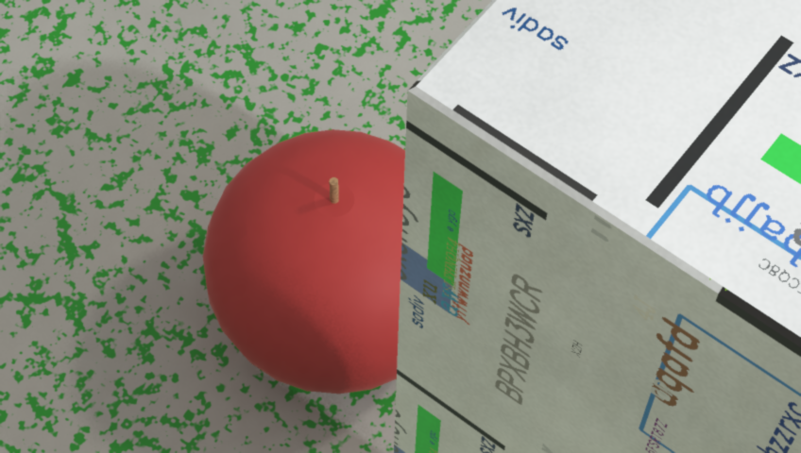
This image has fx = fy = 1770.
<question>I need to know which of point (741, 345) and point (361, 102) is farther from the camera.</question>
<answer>point (361, 102)</answer>
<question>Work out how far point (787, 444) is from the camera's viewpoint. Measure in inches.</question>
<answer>9.4</answer>
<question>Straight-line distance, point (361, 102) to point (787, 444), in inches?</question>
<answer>15.0</answer>
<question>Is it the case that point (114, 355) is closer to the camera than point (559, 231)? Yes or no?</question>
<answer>No.</answer>
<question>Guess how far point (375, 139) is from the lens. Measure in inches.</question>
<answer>20.7</answer>
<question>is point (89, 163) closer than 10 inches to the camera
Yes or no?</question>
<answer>No.</answer>
